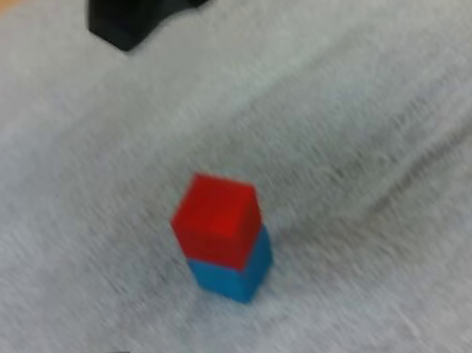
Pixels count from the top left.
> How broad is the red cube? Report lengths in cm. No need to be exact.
The breadth of the red cube is about 5 cm.
